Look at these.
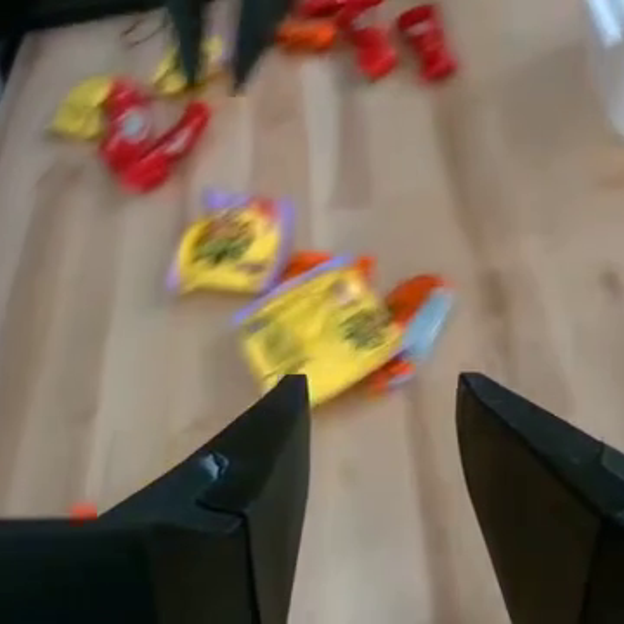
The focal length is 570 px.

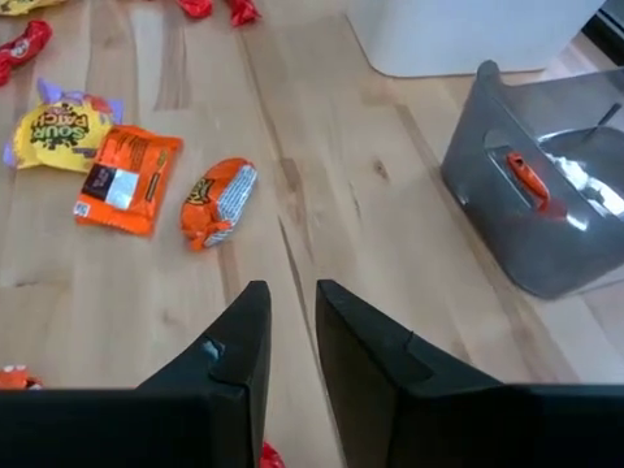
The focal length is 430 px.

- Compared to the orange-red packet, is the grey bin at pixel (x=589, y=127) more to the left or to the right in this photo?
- Right
